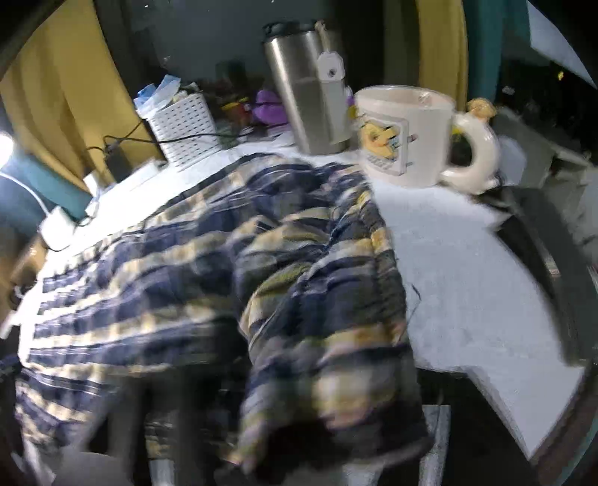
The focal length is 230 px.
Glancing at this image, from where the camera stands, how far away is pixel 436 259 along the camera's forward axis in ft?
0.454

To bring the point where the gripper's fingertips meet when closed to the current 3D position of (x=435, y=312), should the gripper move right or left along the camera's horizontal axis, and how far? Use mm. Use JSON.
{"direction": "right", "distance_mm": 82}

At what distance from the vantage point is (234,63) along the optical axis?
1.094ft

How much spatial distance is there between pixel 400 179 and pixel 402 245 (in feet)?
0.240

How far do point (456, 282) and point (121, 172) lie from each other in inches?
21.19

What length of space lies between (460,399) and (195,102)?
43.6 cm

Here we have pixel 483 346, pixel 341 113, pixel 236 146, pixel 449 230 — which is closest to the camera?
pixel 483 346

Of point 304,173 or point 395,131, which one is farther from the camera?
point 395,131

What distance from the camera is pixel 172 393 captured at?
0.086 m

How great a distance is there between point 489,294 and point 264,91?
37.3 cm

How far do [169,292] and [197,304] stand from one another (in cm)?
2.4

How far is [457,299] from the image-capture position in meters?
0.117

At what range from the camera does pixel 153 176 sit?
1.223 feet

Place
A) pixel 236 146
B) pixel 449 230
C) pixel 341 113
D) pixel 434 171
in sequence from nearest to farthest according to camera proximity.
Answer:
pixel 449 230
pixel 434 171
pixel 341 113
pixel 236 146

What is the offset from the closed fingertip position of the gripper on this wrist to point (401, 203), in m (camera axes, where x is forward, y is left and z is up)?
(0.050, -0.089, 0.082)

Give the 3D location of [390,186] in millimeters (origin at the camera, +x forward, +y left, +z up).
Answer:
(196, -89, 66)

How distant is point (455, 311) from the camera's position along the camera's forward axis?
0.113m

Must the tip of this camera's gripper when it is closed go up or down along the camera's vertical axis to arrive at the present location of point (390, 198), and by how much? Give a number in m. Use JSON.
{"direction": "up", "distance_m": 0.087}

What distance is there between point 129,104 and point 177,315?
0.431m

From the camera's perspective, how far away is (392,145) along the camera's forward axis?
16.6 cm

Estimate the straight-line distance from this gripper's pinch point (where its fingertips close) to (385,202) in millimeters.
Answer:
125

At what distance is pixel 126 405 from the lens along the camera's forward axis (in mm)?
77

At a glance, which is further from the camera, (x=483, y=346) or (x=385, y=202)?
(x=385, y=202)

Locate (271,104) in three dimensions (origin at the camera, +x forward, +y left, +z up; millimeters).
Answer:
(287, 36, 225)

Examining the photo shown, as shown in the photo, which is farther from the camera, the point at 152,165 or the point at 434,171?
the point at 152,165

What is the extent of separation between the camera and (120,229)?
0.274 metres

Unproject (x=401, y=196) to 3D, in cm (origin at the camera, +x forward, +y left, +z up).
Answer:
(18.4, -9.4, 5.3)
